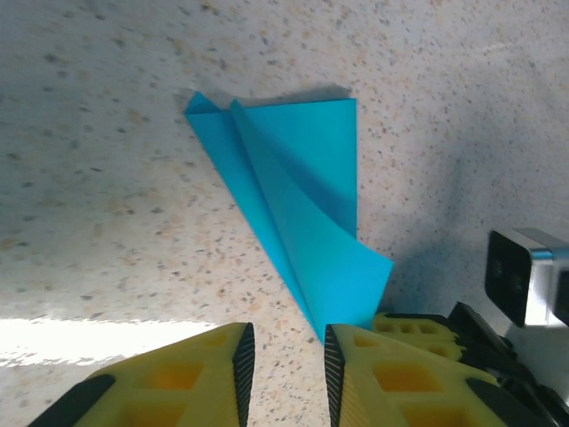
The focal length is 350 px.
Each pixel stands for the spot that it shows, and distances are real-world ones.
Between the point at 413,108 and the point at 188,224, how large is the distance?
14.3 cm

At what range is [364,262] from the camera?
0.540 ft

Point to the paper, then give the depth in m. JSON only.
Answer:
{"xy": [302, 205], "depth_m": 0.148}

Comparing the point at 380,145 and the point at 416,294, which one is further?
the point at 416,294

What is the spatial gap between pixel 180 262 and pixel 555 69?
1.150 feet

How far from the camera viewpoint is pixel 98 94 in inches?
4.21

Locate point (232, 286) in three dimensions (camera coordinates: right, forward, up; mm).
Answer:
(-23, 152, -32)

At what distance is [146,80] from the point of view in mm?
114

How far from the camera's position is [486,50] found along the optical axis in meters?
0.228

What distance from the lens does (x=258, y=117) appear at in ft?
0.458

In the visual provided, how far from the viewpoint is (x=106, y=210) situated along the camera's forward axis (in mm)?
116

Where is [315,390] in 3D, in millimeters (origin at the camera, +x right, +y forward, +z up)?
(18, 202, -104)

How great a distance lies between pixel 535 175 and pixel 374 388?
1.151ft

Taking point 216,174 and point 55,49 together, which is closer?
point 55,49

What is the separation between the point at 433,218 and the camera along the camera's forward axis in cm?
23.5

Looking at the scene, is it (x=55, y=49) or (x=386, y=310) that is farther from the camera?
(x=386, y=310)

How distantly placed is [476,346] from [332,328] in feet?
0.441

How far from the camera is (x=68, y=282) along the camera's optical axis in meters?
0.114
